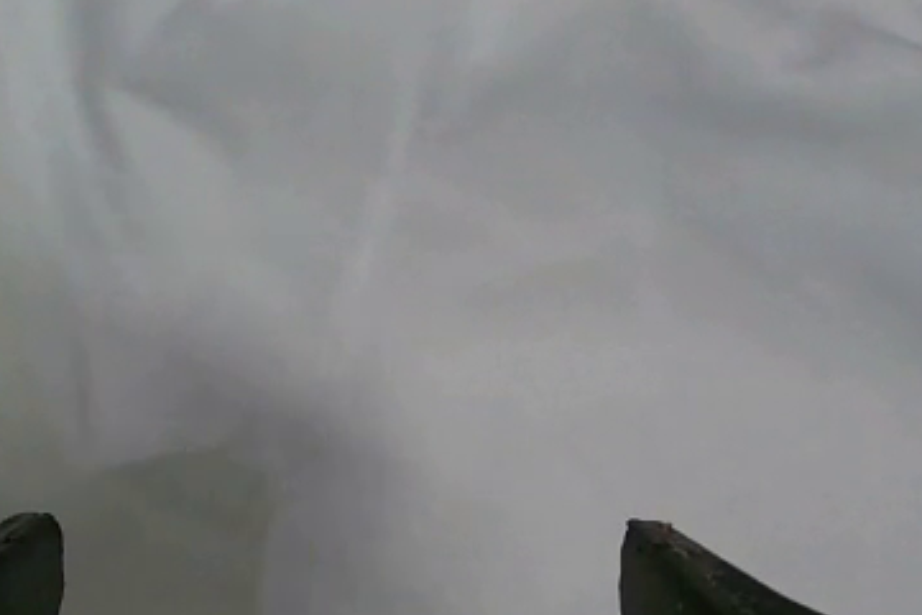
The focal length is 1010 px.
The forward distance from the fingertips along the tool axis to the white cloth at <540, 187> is 12.6 cm.
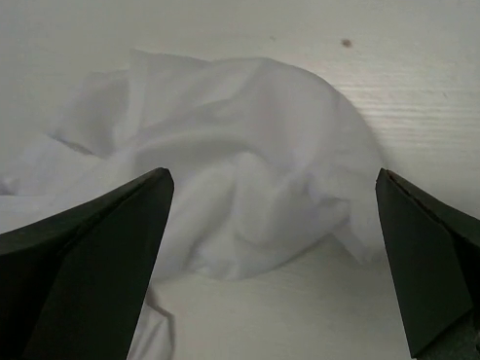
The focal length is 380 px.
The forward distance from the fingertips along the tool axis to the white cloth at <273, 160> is 8.4 cm.
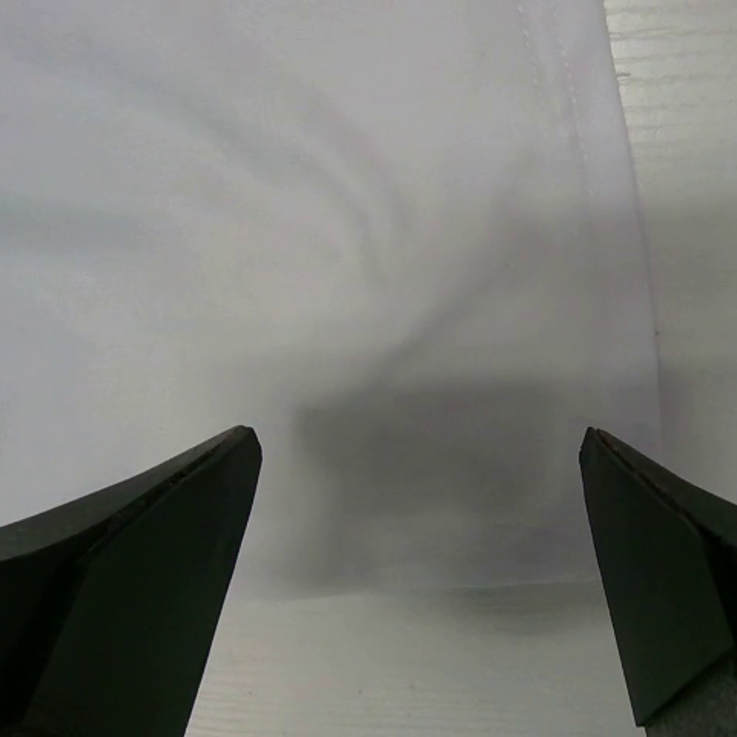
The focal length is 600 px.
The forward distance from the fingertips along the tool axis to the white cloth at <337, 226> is 5.0 cm.
